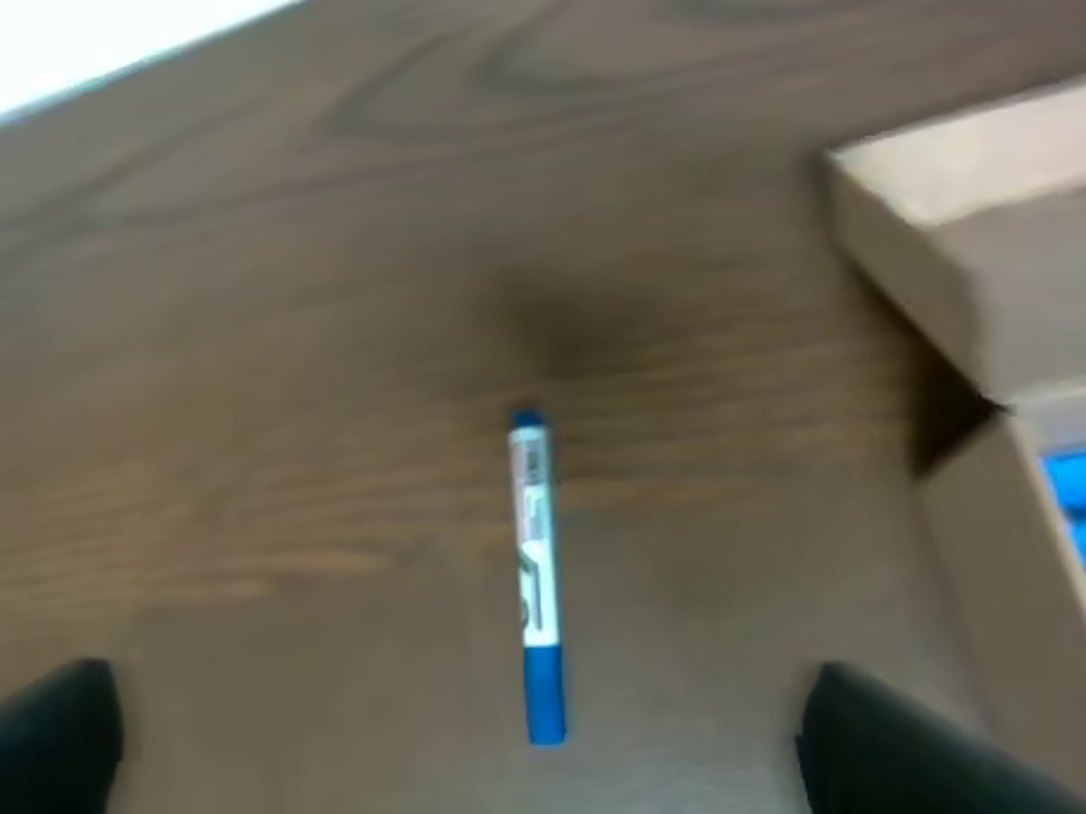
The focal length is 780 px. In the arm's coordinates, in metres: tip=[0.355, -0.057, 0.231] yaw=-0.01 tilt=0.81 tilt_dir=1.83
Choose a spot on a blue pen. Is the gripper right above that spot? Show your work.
Blue pen: pixel (534, 584)
Where the gripper would land: (606, 688)
Offset right in the image ≈ -0.026 m
Offset up in the image ≈ 0.041 m
Image right, in the arm's axes = (cos(yaw), sin(yaw)) = (cos(-0.01), sin(-0.01)) = (1.000, -0.010)
Image up, in the arm's axes = (-sin(yaw), cos(yaw)) = (0.010, 1.000)
Move = offset right * image right + offset up * image up = -0.026 * (1.000, -0.010) + 0.041 * (0.010, 1.000) = (-0.026, 0.041) m
Goal = tip + move = (0.355, -0.057) + (-0.026, 0.041) = (0.329, -0.016) m
Length of the move = sqrt((-0.026)^2 + 0.041^2) = 0.049 m
Lined up (within 0.02 m)? 0.049 >= 0.02, so no
